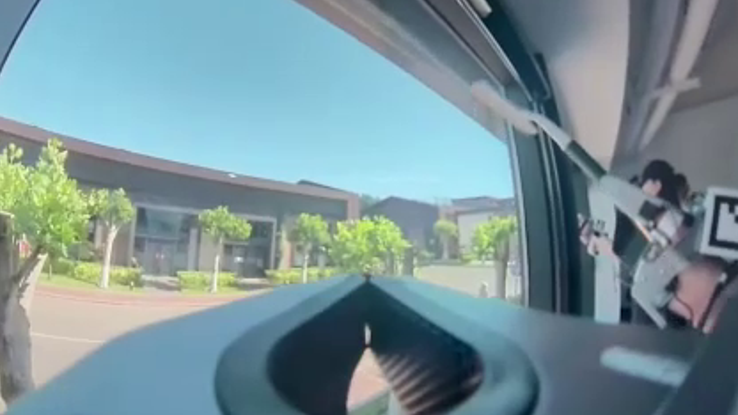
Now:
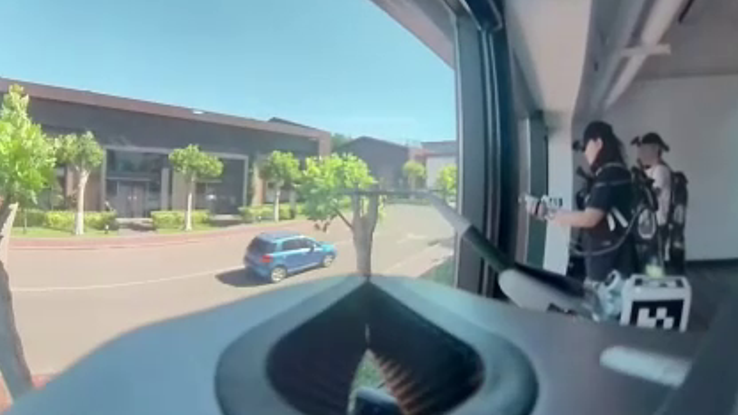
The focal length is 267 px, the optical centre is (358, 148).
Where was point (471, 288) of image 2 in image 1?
hidden
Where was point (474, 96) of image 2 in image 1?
[531, 167]
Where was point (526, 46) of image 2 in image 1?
[565, 105]
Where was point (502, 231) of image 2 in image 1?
[572, 303]
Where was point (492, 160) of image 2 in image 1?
[556, 231]
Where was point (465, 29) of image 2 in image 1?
[514, 100]
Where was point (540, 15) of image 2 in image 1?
[579, 75]
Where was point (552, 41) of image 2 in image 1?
[591, 97]
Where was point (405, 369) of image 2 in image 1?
on the gripper
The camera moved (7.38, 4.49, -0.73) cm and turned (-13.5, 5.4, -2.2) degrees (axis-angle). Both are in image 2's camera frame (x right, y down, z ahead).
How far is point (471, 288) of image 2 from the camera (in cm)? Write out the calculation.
Same point in image 1: hidden, so can't triangulate
Depth ≈ 55.6 cm
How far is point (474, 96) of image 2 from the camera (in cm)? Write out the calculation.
Same point in image 1: (531, 167)
Lens distortion: too large to triangulate
Depth ≈ 59.2 cm
